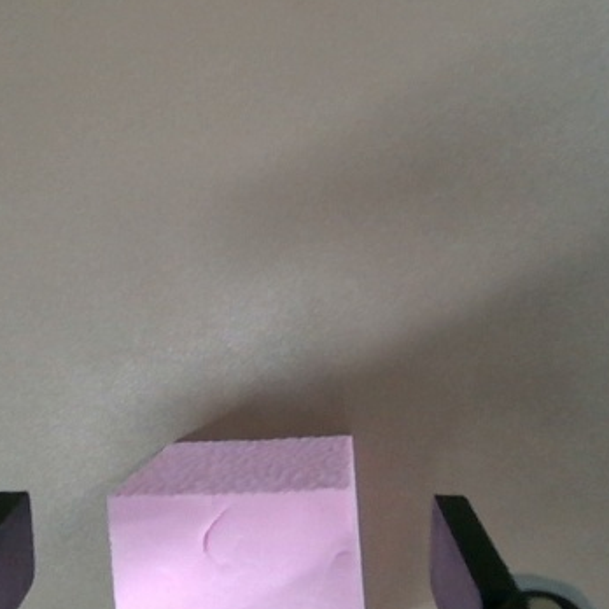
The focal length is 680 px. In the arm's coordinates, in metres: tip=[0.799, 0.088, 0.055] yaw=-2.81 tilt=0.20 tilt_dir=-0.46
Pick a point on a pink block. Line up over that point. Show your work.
Pink block: at (235, 532)
Going straight down, the gripper lands at: (230, 535)
Offset right in the image ≈ 0.001 m
Offset up in the image ≈ 0.001 m
Image right, in the arm's axes = (cos(yaw), sin(yaw)) = (cos(-2.81), sin(-2.81)) = (-0.946, -0.326)
Image up, in the arm's axes = (-sin(yaw), cos(yaw)) = (0.326, -0.946)
Move = offset right * image right + offset up * image up = 0.001 * (-0.946, -0.326) + 0.001 * (0.326, -0.946) = (-0.001, -0.001) m
Target = tip + move = (0.799, 0.088) + (-0.001, -0.001) = (0.798, 0.087) m
Length of the move = sqrt((-0.001)^2 + (-0.001)^2) = 0.001 m
Lined up to begin with (within 0.02 m)? 0.001 < 0.02, so yes
